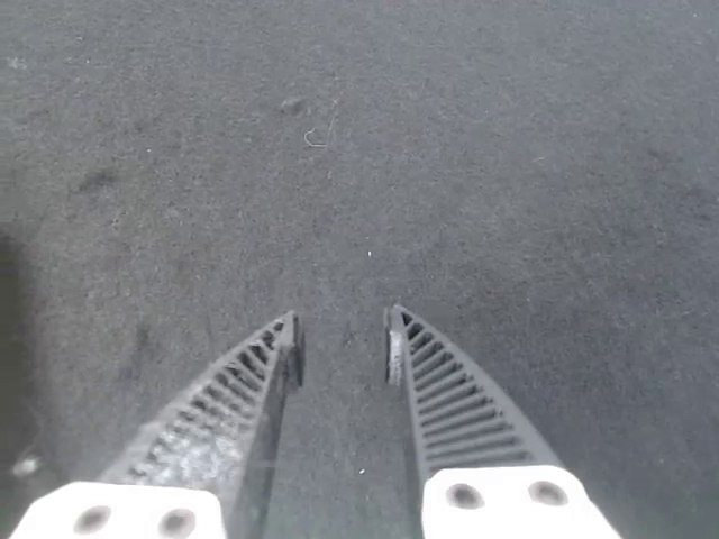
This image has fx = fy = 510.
**If you measured straight from point <202, 180> to point <282, 357> with a ruler, what would you get?
A) 17.3 centimeters
B) 11.7 centimeters
C) 25.7 centimeters**
B) 11.7 centimeters

**Is point <206, 384> nearer the camera than point <101, 364>, or is it the reverse?
A) point <206, 384>
B) point <101, 364>**
A) point <206, 384>

**Between point <282, 357> and point <145, 358>, which is further from where the shot was taken?
A) point <282, 357>
B) point <145, 358>**
B) point <145, 358>

**Depth reading at point <314, 362>?
A) 17.5 centimeters
B) 34.7 centimeters
C) 4.4 centimeters
D) 8.8 centimeters**
A) 17.5 centimeters

**Point <29, 341> — depth?
A) 18.4 centimeters
B) 36.2 centimeters**
A) 18.4 centimeters

**What depth does the camera see point <202, 180> at?
A) 21.0 centimeters
B) 4.5 centimeters
C) 9.7 centimeters**
A) 21.0 centimeters

